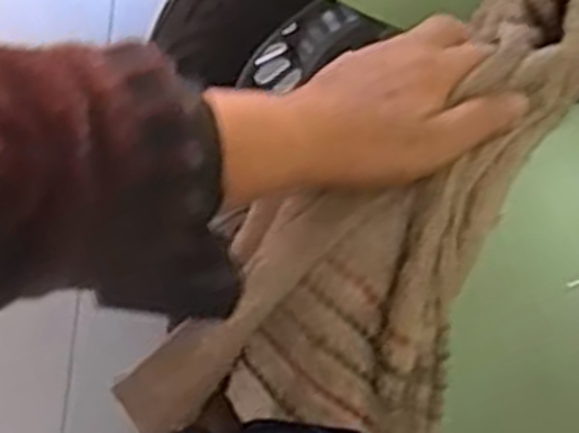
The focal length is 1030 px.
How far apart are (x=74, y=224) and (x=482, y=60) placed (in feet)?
0.766

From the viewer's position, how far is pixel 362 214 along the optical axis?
20.65 inches

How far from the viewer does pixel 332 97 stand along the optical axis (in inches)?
19.35

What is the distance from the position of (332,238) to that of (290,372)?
0.072 meters

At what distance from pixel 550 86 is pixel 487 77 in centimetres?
3.1

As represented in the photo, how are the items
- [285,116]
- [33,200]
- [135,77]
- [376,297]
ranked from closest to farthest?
[33,200]
[135,77]
[285,116]
[376,297]

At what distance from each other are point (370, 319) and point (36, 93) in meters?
0.216

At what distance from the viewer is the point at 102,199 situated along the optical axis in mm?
401

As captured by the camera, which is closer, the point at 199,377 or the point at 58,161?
the point at 58,161

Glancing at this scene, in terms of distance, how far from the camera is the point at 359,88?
1.627ft

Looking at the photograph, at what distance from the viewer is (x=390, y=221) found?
1.717ft

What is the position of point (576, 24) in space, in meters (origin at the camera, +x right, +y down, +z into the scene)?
(0.142, -0.095, 0.513)

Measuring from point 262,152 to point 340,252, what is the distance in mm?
91

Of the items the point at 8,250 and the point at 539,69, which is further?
the point at 539,69

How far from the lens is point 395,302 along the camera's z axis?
1.680 feet

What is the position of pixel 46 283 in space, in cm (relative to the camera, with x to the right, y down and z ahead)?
(-9.8, 2.7, 41.2)

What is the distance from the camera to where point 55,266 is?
410 mm

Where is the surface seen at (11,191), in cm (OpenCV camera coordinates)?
(-10.1, -0.9, 37.0)

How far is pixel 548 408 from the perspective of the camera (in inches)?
20.75

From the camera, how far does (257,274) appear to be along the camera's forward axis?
0.540m

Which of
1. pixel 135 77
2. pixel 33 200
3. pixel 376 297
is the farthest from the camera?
pixel 376 297

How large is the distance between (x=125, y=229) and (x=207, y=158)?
0.045 meters

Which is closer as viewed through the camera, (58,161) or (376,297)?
(58,161)
